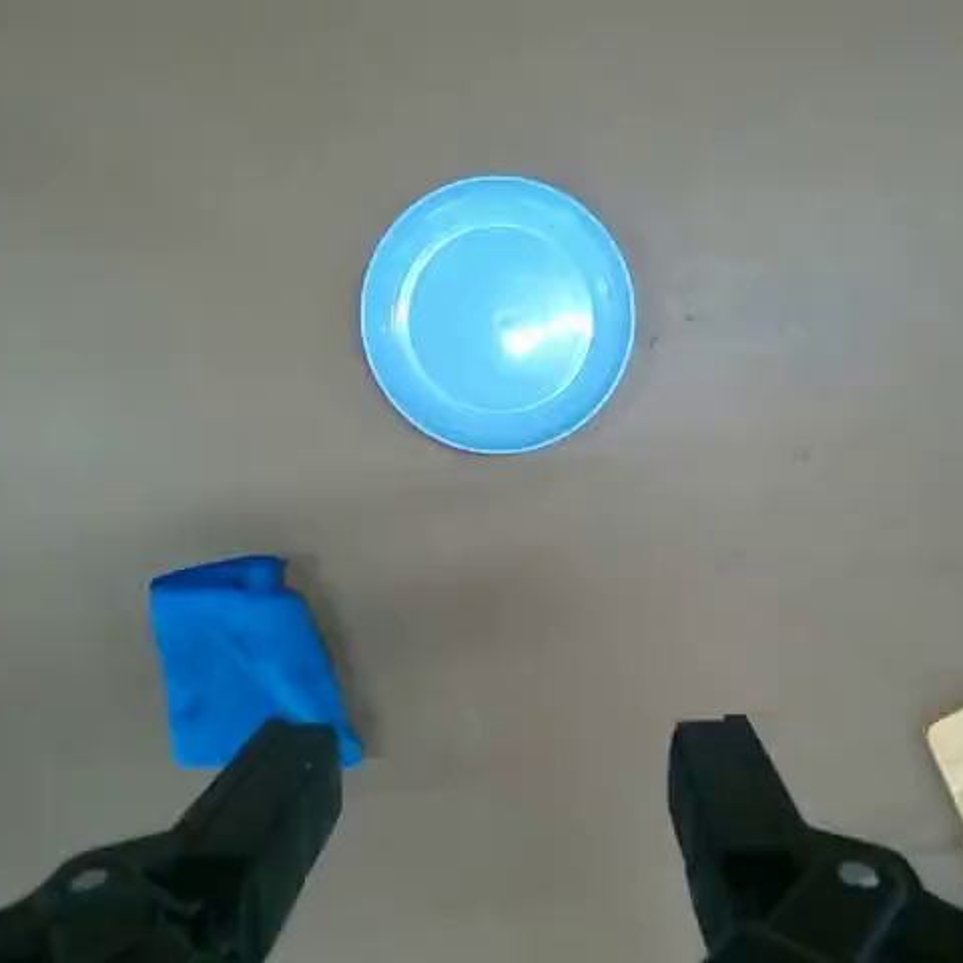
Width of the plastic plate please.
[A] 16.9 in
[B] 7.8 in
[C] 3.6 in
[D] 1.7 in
[B]
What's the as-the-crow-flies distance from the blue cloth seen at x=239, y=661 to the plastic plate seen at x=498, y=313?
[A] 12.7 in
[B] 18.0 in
[A]
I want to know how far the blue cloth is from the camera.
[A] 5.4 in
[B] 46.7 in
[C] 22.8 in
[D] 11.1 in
[C]
